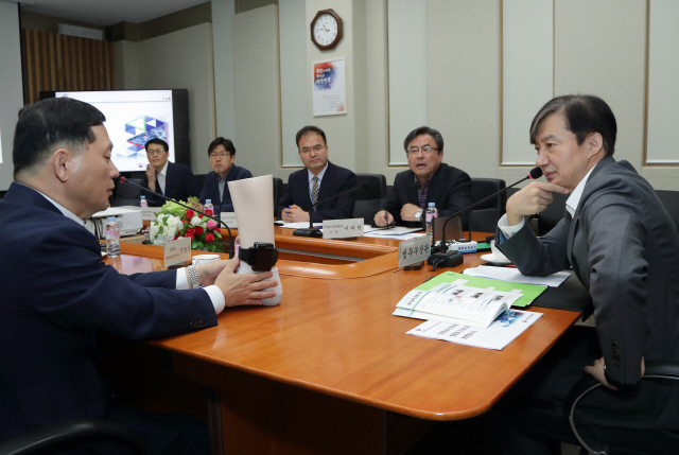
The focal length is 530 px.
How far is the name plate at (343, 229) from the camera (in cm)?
284.4
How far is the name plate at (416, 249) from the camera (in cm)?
201.2
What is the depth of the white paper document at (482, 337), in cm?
126.0
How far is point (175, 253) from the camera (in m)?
2.197
